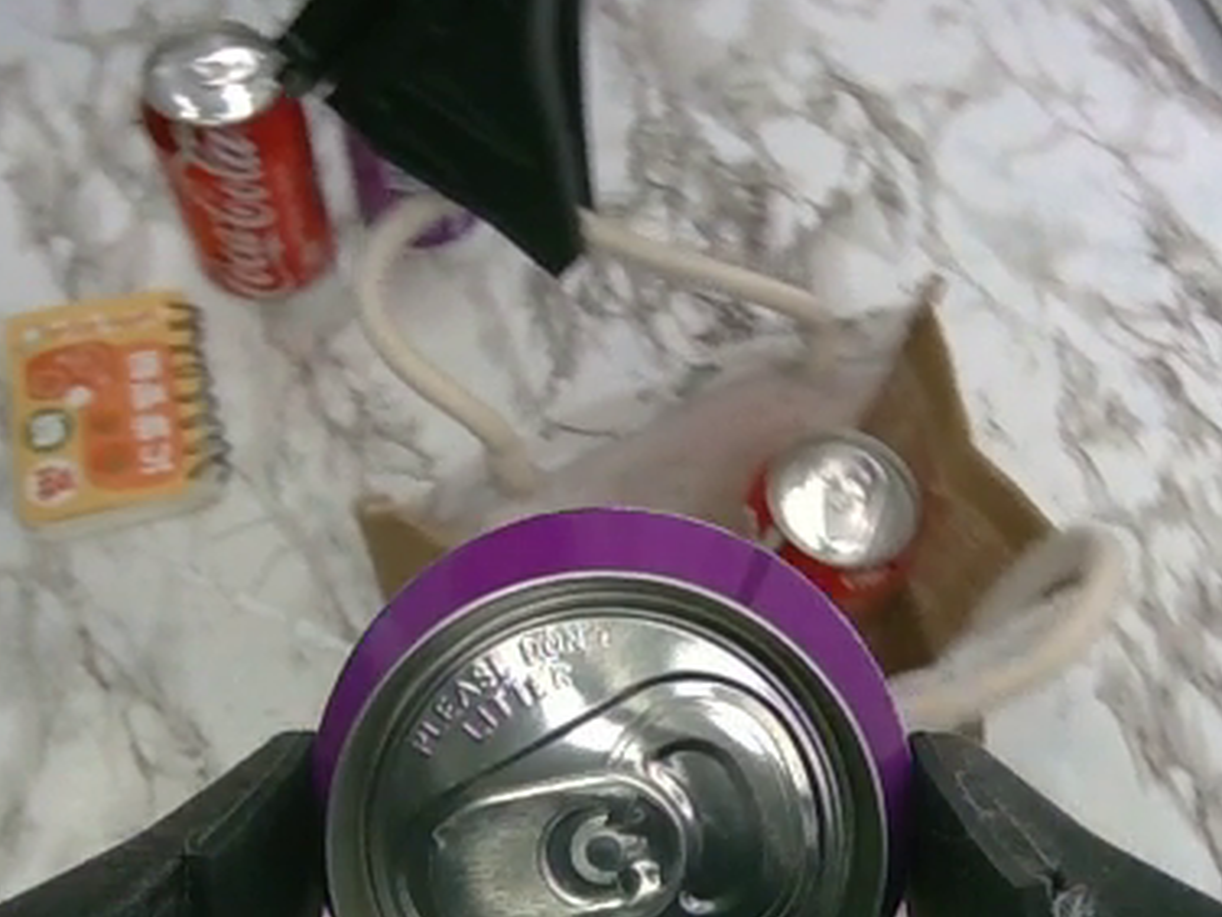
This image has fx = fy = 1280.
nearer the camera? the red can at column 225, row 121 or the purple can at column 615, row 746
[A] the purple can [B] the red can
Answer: A
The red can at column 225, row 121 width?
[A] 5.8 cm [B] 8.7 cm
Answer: A
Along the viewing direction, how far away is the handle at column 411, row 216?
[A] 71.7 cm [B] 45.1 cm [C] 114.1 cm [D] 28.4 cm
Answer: B
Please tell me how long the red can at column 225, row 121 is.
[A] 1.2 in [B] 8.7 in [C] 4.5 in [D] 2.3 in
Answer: C
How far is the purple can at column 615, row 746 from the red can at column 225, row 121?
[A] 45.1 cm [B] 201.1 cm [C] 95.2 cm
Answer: A
